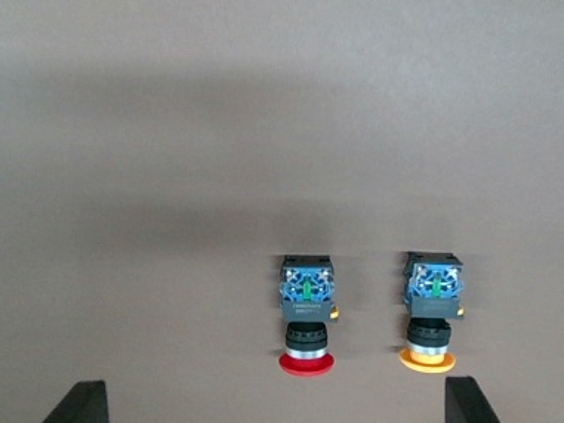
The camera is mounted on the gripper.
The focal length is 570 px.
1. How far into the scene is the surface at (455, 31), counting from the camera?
14.3 in
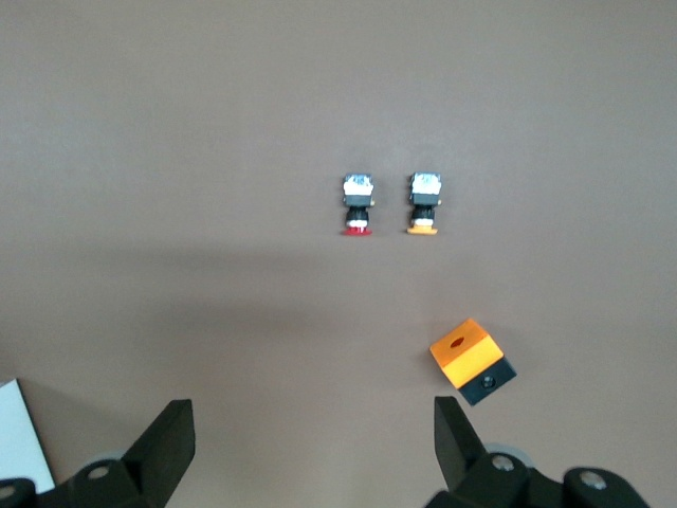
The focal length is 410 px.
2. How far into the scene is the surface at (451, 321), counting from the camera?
22.4 in
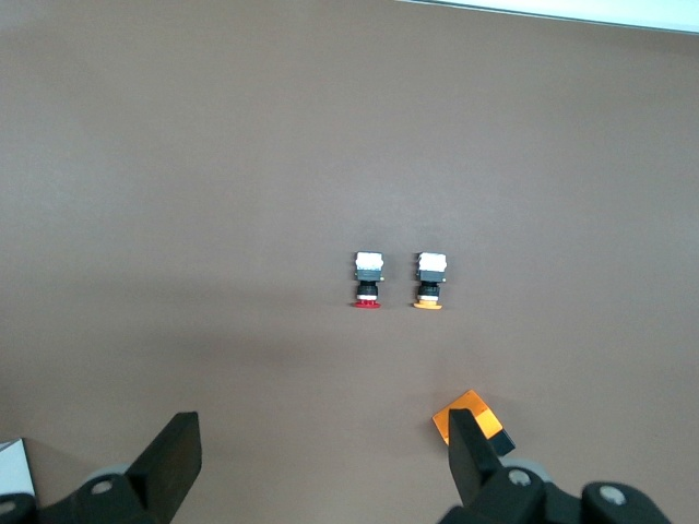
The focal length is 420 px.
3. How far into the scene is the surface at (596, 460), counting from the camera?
24.4 in
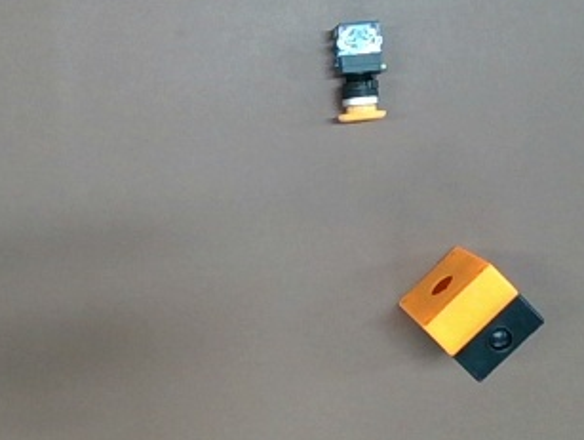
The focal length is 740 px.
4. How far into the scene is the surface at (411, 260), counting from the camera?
25.7 in
